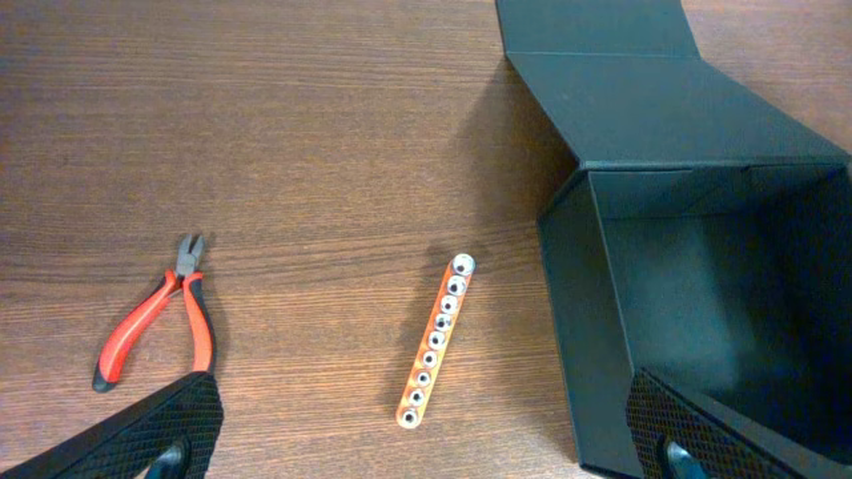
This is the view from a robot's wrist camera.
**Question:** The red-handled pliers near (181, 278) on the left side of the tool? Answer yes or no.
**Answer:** yes

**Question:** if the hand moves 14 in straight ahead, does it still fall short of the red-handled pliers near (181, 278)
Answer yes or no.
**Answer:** no

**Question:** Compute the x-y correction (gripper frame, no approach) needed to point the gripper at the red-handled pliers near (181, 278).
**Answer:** 6.5 in to the left, 3.1 in down

